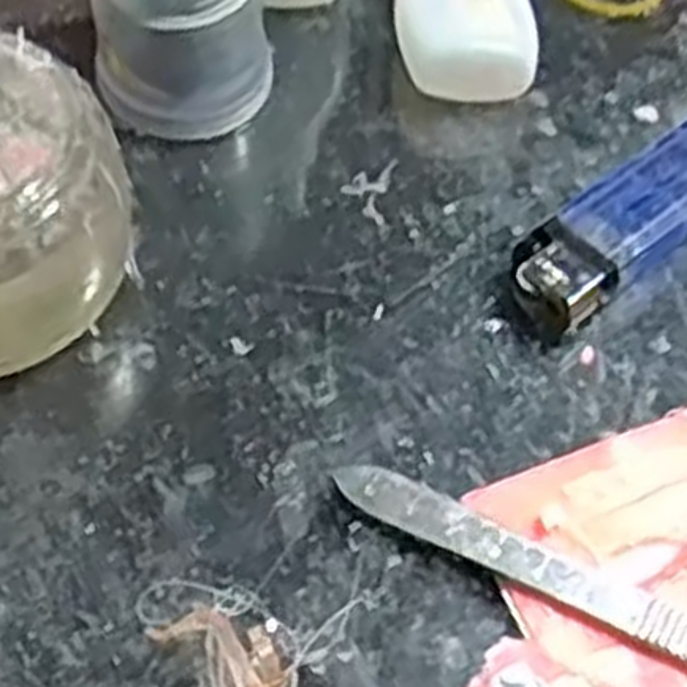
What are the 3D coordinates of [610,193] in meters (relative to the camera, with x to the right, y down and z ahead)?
(0.064, -0.036, 0.303)

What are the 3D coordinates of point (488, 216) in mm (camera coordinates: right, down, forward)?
(36, -31, 316)

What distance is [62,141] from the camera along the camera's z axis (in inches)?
10.53

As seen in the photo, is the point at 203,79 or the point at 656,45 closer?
the point at 203,79

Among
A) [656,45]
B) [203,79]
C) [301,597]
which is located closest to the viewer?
[301,597]

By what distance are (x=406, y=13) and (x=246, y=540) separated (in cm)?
15.0

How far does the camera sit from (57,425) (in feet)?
0.914

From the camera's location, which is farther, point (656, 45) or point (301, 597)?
point (656, 45)

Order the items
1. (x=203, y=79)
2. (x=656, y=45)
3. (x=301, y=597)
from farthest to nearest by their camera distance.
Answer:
(x=656, y=45), (x=203, y=79), (x=301, y=597)

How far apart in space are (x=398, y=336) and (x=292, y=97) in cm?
8.3

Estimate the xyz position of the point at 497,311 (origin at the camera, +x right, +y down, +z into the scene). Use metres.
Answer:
(0.036, -0.007, 0.297)

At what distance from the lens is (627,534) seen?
0.260 metres

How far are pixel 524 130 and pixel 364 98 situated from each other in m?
0.043

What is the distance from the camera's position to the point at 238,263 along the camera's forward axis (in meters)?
0.305

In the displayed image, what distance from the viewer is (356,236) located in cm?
31.2

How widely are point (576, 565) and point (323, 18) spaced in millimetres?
178

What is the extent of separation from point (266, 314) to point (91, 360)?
0.042m

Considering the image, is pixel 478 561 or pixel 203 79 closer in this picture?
pixel 478 561

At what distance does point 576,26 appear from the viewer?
0.357 metres

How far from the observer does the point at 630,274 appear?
0.973ft

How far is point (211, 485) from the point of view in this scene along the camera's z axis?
0.270m

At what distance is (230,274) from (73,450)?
0.058m

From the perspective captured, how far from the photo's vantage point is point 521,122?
336 mm
